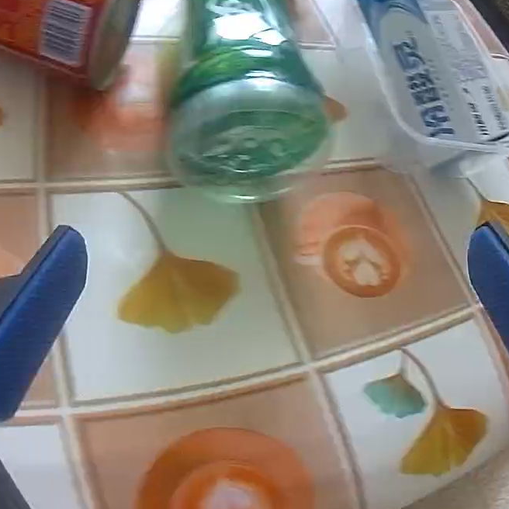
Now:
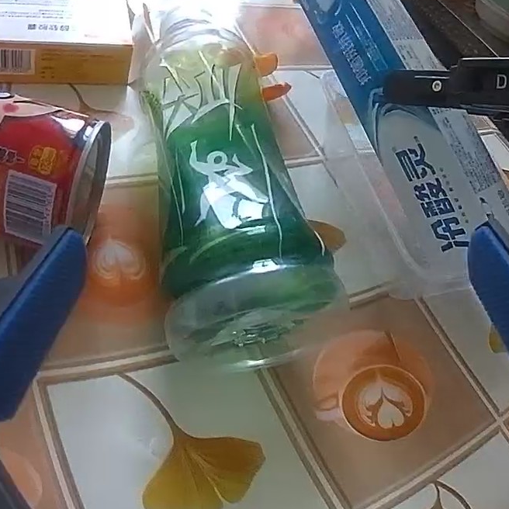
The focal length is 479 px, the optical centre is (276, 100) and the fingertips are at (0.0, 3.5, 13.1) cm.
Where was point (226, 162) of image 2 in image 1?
[239, 7]
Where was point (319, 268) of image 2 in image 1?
[306, 92]
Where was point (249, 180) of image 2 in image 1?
[256, 16]
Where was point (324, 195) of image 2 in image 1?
[332, 74]
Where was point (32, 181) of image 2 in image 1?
[69, 5]
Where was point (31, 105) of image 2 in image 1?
out of view
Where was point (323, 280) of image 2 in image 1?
[310, 102]
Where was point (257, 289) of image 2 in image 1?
[249, 93]
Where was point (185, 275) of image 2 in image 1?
[188, 85]
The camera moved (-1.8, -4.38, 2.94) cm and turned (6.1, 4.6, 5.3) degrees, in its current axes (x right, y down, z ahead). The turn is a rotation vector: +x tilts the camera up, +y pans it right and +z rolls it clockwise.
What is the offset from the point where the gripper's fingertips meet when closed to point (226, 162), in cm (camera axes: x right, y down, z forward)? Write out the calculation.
In image 1: (239, 7)
Lens distortion: small
Corrected for the turn = (239, 7) rotated by (-6.1, -4.6, -5.3) degrees = (195, 64)
Disparity in y = 64 - 162 = -98 px
Pixels from centre = 64 - 100 = -36 px
Depth = (focal length * move down - pixels from centre * move ahead) / disparity = (479 * (-4.38) - (-36) * 2.94) / (-98) = (-2098.02 - (-105.84)) / (-98) = -1992.18 / (-98) = 20.3 cm
Right of the camera = (x - centre x) * depth / focal length = (226 - 276) * 20.3 / 479 = -2.1 cm
Down from the camera = (y - centre y) * depth / focal length = (162 - 100) * 20.3 / 479 = 2.6 cm
From the fingertips = (right, down, depth) - fingertips = (-2.1, 2.6, 20.3) - (0.0, 3.5, 13.1) = (-2.1, -0.9, 7.2) cm
Between the fingers? no
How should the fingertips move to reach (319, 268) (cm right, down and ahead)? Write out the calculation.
In image 1: (306, 92)
Lens distortion: small
Corrected for the turn = (306, 92) rotated by (-6.1, -4.6, -5.3) degrees = (269, 142)
Disparity in y = 142 - 268 = -126 px
Pixels from centre = 142 - 100 = 42 px
Depth = (focal length * move down - pixels from centre * move ahead) / disparity = (479 * (-4.38) - 42 * 2.94) / (-126) = (-2098.02 - 123.48) / (-126) = -2221.5 / (-126) = 17.6 cm
Right of the camera ≈ 1.6 cm
Down from the camera ≈ 6.5 cm
From the fingertips = (right, down, depth) - fingertips = (1.6, 6.5, 17.6) - (0.0, 3.5, 13.1) = (1.6, 3.0, 4.5) cm
Between the fingers? no
